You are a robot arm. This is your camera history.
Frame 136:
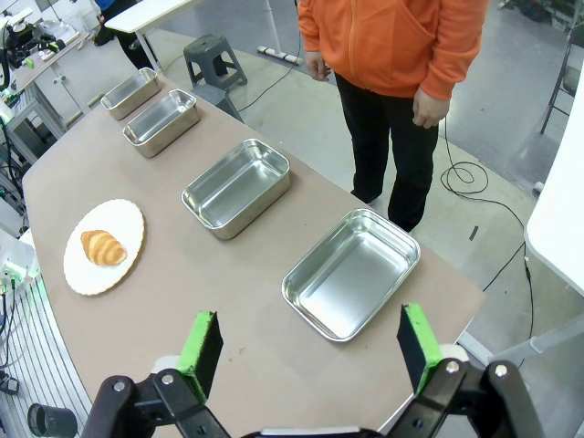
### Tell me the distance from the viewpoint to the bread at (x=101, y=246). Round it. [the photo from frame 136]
The camera's distance to the bread at (x=101, y=246) comes out to 0.56m.

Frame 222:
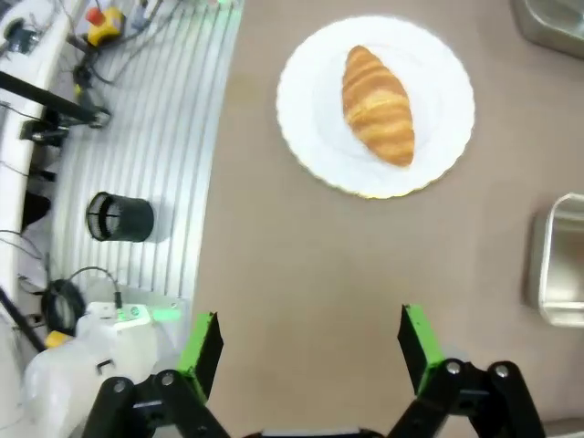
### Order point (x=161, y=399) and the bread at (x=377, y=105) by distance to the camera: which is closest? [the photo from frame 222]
Point (x=161, y=399) and the bread at (x=377, y=105) differ in depth, and the closer of them is point (x=161, y=399).

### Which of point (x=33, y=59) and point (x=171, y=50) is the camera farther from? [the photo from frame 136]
Of point (x=33, y=59) and point (x=171, y=50), the more distant from the viewpoint is point (x=171, y=50).

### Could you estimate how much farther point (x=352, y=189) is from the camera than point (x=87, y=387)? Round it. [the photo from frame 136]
From the viewpoint, point (x=352, y=189) is farther than point (x=87, y=387) by approximately 1.18m.

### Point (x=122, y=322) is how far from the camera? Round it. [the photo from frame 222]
In camera coordinates, point (x=122, y=322) has a depth of 0.49m.

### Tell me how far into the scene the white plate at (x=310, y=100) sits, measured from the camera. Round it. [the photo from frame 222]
The scene depth at the white plate at (x=310, y=100) is 0.36m.

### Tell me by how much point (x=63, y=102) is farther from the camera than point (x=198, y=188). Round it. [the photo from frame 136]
From the camera, point (x=63, y=102) is more distant than point (x=198, y=188) by 2.18m.

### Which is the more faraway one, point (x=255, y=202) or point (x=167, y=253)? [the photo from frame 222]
Measured from the camera, the farther of point (x=255, y=202) and point (x=167, y=253) is point (x=167, y=253).

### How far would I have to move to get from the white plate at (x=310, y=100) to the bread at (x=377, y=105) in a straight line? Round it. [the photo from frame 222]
The distance from the white plate at (x=310, y=100) to the bread at (x=377, y=105) is 0.09m.

